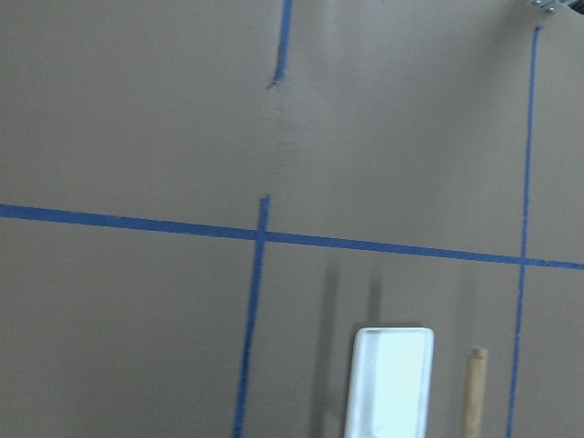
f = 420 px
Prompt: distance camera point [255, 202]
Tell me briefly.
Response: 42.0 centimeters from the camera.

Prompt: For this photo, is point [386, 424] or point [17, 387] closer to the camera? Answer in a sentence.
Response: It's point [17, 387].

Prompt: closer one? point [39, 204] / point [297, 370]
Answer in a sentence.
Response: It looks like point [39, 204] is nearer.

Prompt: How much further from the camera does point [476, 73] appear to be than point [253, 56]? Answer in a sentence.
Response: Depth difference is 14.6 centimeters.

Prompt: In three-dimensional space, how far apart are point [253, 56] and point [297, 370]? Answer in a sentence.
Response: The distance is about 32.2 centimeters.

